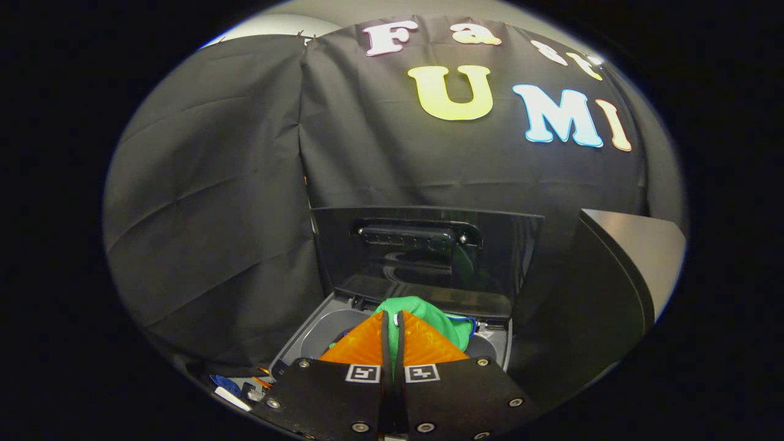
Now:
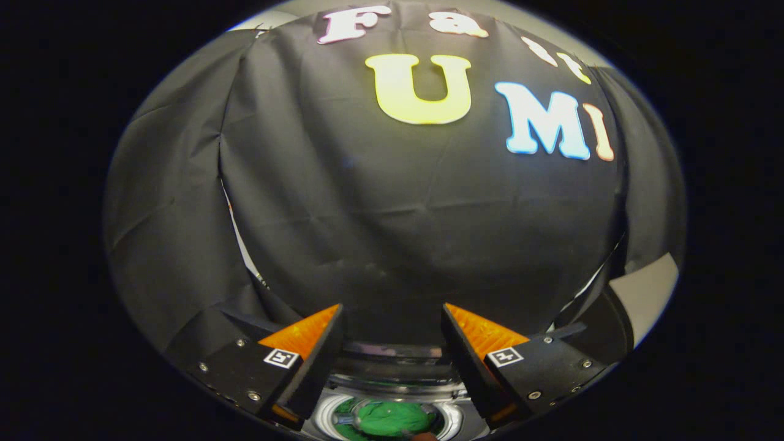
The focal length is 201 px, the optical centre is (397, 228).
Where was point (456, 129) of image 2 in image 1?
[482, 124]
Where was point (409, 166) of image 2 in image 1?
[447, 152]
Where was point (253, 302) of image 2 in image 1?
[311, 256]
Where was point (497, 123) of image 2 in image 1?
[516, 118]
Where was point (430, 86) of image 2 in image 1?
[460, 91]
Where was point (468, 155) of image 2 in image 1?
[493, 144]
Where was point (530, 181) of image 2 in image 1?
[548, 166]
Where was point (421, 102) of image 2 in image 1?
[454, 104]
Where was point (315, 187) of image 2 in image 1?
[375, 166]
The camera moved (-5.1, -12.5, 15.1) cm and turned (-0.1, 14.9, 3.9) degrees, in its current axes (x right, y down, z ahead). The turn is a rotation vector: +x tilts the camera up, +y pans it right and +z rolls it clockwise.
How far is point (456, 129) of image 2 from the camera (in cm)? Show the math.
In image 1: (482, 124)
Lens distortion: too large to triangulate
Depth by eye ~ 49.4 cm
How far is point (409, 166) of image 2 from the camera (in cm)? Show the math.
In image 1: (447, 152)
Lens distortion: too large to triangulate
Depth by eye ~ 52.8 cm
